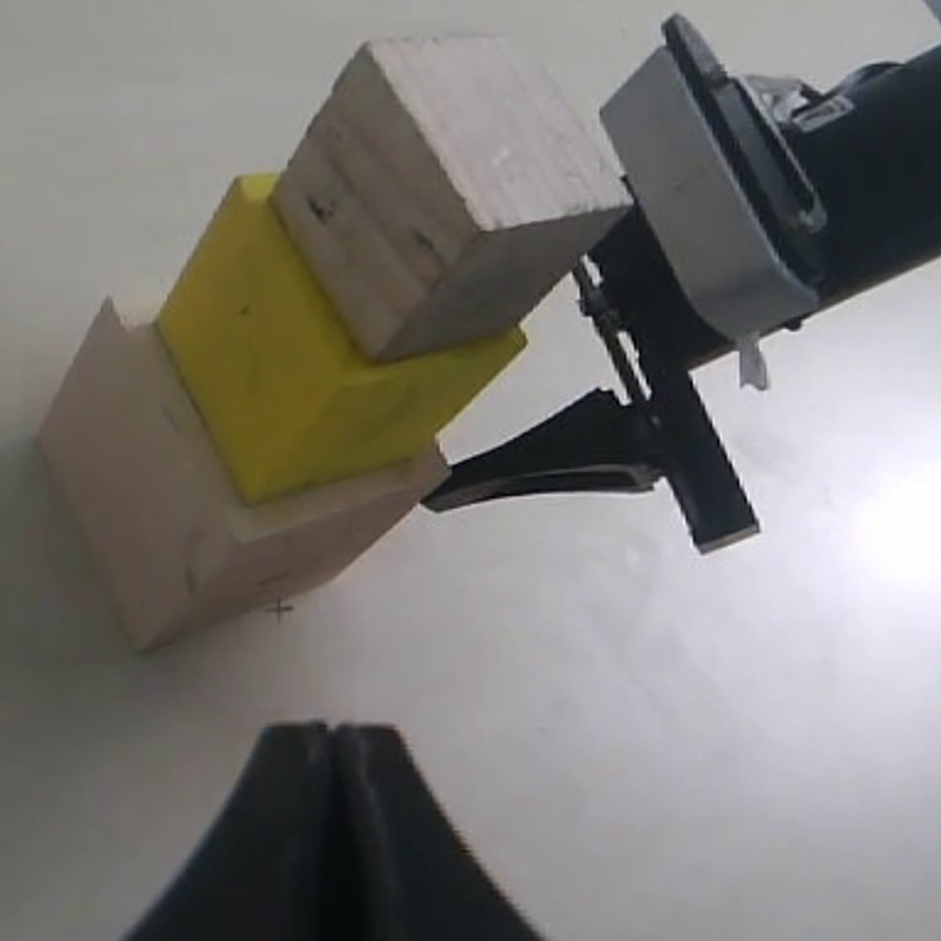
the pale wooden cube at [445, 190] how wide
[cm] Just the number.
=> 7
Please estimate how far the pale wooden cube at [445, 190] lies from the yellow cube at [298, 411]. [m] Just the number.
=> 0.07
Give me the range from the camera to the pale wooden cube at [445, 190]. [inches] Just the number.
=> 10
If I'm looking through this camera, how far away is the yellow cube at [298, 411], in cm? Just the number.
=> 29
